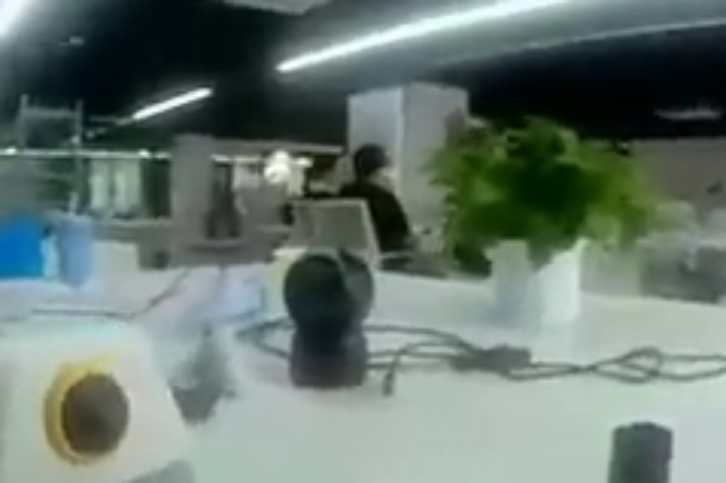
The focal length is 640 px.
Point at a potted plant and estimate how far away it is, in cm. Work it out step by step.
Pixel: (536, 192)
Edges: (461, 263), (624, 150)
Size in pixels = sqrt((624 - 461)**2 + (263 - 150)**2) = 198 px
Actual size ~ 29.9 cm
Distance from the camera = focal length * actual size / size in pixels = 640 * 29.9 / 198 = 96.6 cm
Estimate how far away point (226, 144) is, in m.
5.21
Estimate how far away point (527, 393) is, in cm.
60.8
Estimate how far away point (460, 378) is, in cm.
67.4
